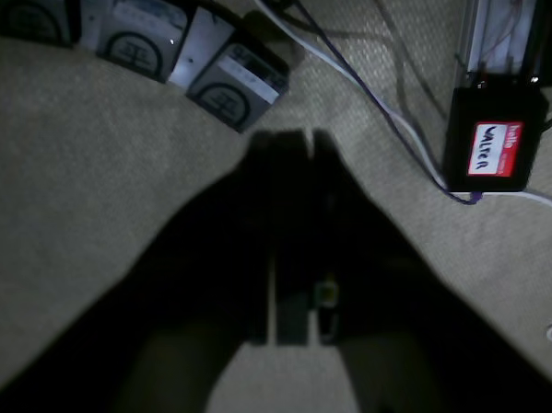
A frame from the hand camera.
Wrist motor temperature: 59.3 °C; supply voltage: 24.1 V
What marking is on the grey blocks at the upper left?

A dark circle with a symbol inside

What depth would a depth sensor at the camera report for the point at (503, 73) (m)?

About 0.560m

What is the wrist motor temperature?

The wrist motor temperature is 59.3 °C.

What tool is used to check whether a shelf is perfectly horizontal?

A spirit level

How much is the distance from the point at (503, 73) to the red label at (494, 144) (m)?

About 0.084m

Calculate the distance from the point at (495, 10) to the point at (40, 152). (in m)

About 0.623m

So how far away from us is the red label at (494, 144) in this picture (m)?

About 0.587m

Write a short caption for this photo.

A blurry dark gripper points across a grey-brown surface toward some grey blocks, thin cables and a black box with a name sticker.

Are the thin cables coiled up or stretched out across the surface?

They are stretched out loosely across the surface.

